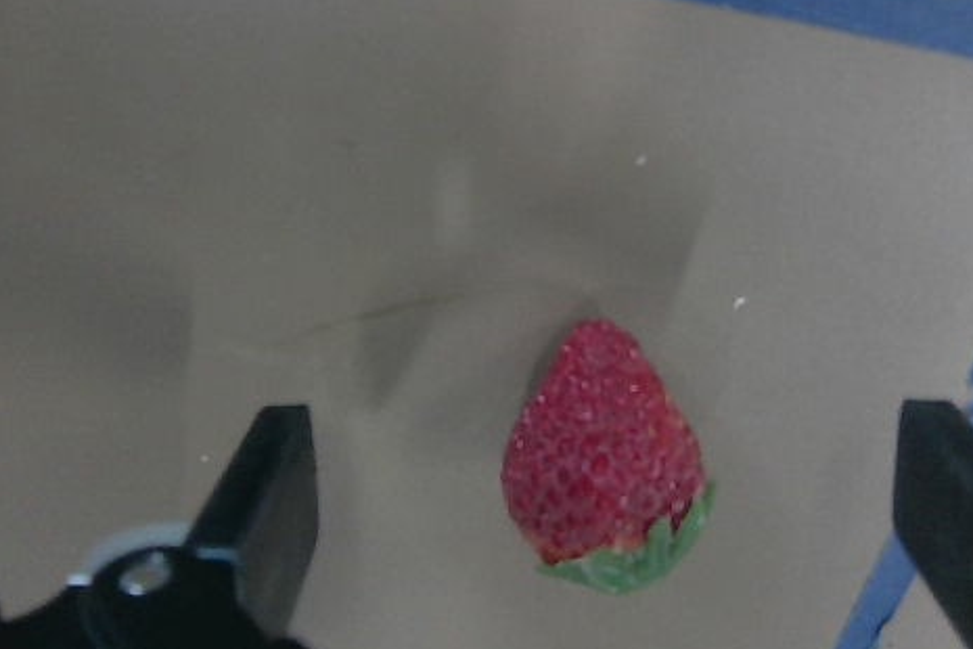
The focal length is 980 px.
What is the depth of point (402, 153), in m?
0.144
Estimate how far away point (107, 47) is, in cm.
13.2
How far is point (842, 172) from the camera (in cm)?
15.5
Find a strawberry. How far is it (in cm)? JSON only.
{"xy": [605, 486], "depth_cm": 14.3}
